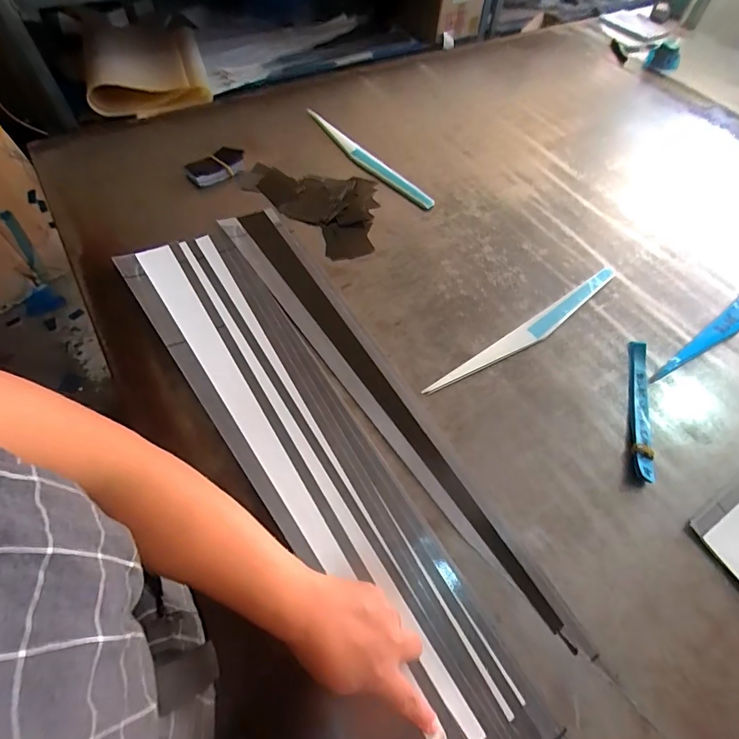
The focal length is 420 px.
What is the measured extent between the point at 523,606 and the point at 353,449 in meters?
0.247

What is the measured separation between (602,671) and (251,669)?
347 mm

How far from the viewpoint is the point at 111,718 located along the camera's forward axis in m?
0.209

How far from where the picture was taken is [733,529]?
0.469m

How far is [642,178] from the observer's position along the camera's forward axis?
2.729ft

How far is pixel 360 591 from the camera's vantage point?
0.393m

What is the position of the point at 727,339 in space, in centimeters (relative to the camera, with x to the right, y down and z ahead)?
(55.6, -4.8, 62.3)

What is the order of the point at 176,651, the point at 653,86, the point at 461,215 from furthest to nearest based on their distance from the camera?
1. the point at 653,86
2. the point at 461,215
3. the point at 176,651

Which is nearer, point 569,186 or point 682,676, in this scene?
point 682,676

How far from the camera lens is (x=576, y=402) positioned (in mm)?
557

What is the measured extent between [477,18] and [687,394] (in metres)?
1.900

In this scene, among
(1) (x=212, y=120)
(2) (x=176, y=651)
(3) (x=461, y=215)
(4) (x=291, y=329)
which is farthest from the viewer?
(1) (x=212, y=120)

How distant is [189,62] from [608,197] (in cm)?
175.4

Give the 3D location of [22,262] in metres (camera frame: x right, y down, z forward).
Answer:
(-1.281, -0.401, 1.604)

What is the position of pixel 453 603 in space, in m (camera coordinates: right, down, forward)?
(0.088, 0.240, 0.436)

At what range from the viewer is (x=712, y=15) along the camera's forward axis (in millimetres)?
1222

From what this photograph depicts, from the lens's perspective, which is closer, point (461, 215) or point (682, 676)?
point (682, 676)

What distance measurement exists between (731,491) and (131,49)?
2.423 meters

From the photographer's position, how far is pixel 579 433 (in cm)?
53.2

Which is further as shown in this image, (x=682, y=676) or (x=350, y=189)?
(x=350, y=189)

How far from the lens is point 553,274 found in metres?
0.685

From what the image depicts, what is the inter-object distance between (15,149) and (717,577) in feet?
6.700

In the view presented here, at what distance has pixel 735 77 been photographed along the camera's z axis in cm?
108.9
